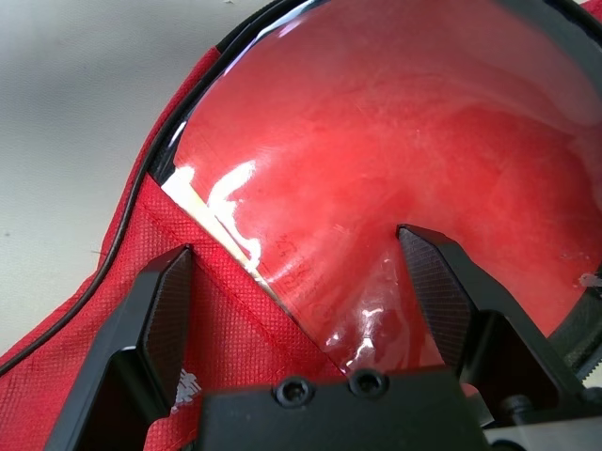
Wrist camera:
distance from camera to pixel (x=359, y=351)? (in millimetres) 120 mm
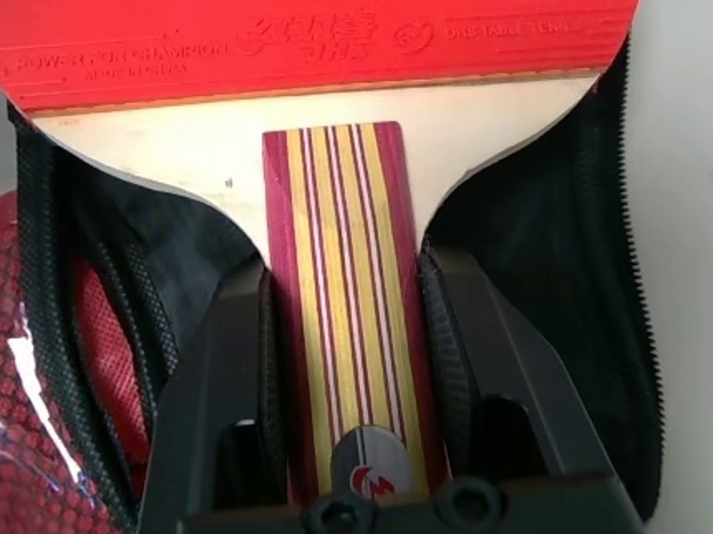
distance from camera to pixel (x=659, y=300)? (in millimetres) 158 mm
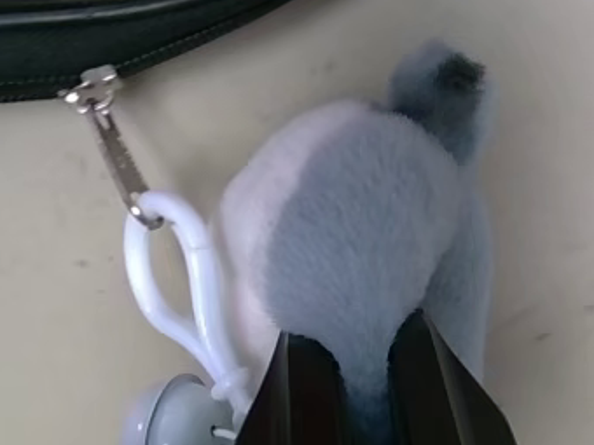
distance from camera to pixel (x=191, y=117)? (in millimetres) 177 mm
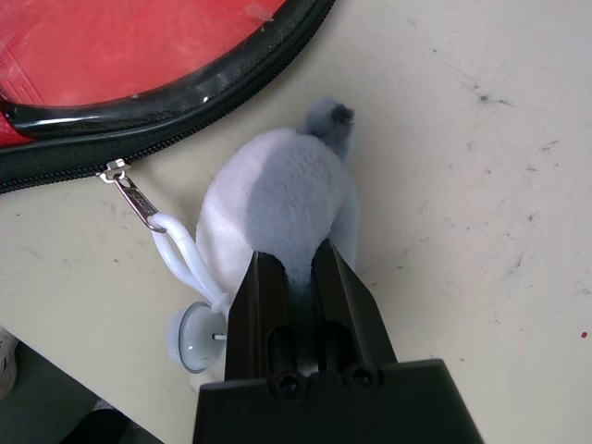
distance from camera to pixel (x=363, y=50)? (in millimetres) 169 mm
